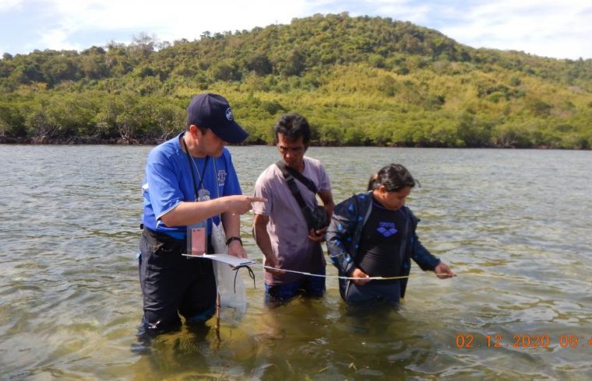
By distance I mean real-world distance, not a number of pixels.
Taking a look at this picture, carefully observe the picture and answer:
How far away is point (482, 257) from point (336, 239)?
5.73 m

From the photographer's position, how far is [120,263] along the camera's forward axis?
8.51 meters

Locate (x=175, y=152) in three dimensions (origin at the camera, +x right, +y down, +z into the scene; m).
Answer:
(-0.92, -0.29, 3.62)

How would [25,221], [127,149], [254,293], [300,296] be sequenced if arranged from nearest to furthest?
1. [300,296]
2. [254,293]
3. [25,221]
4. [127,149]

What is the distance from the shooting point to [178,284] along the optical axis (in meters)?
3.91

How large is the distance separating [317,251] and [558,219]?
11665 mm

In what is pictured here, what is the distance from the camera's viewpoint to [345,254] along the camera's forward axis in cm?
456

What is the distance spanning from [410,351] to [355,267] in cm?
109

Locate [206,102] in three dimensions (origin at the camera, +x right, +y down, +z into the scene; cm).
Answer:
(-65, -64, 341)

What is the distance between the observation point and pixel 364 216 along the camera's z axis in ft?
15.0

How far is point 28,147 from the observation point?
2188 inches

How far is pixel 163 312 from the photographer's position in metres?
3.91

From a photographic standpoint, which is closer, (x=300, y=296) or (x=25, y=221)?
(x=300, y=296)

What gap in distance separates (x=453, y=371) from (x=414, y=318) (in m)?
1.32

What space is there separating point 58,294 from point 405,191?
517 centimetres

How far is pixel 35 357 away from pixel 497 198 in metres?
17.4

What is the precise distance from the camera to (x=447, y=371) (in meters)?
4.45

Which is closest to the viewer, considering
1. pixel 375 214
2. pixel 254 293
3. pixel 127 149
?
pixel 375 214

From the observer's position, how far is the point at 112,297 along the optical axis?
261 inches

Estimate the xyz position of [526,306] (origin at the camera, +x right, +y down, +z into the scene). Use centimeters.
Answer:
(310, 157, 638)

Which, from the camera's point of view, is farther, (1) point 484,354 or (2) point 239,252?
(1) point 484,354

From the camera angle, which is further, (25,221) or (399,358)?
(25,221)

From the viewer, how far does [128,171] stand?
2881 cm
